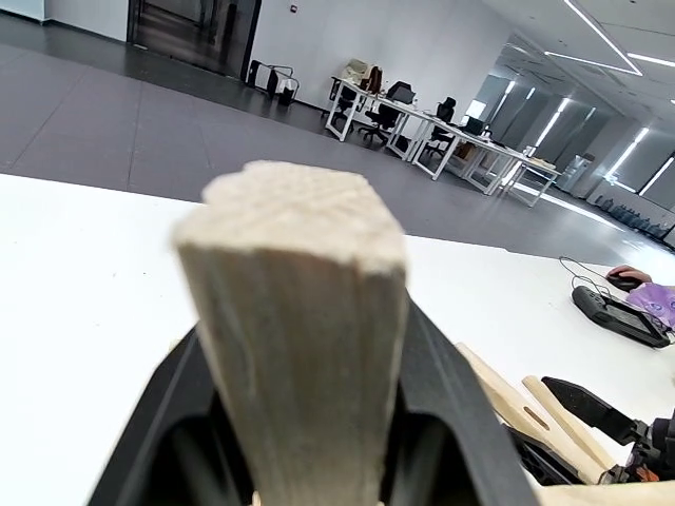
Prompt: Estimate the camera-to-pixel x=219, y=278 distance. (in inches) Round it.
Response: 2 inches

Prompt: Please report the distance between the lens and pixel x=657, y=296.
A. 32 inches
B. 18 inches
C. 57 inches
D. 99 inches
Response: A

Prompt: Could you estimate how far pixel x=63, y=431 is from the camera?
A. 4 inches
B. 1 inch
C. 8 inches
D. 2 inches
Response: C

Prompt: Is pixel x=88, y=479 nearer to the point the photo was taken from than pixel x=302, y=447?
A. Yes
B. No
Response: B

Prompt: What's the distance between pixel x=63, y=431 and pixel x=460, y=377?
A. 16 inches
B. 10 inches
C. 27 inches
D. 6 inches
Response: B

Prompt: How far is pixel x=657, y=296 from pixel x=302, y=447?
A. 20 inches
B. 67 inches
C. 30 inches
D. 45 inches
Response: D

